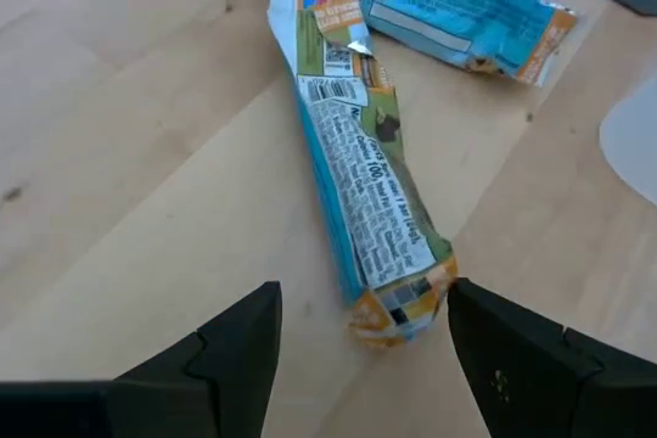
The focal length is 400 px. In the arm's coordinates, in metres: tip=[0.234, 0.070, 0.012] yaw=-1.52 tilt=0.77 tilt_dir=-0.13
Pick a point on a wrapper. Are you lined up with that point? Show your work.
Wrapper: pixel (397, 265)
Going straight down, the gripper lands at: (360, 293)
Gap right in the image ~ 0.009 m
Gap up in the image ~ 0.007 m
Image right, in the arm's axes = (cos(yaw), sin(yaw)) = (cos(-1.52), sin(-1.52)) = (0.051, -0.999)
Image up, in the arm's axes = (-sin(yaw), cos(yaw)) = (0.999, 0.051)
Move = gap right * image right + gap up * image up = 0.009 * (0.051, -0.999) + 0.007 * (0.999, 0.051) = (0.007, -0.009) m
Target = tip + move = (0.234, 0.070) + (0.007, -0.009) = (0.241, 0.061) m
Distance to move = sqrt(0.007**2 + (-0.009)**2) = 0.011 m
Lined up (within 0.02 m)? 0.011 < 0.02, so yes
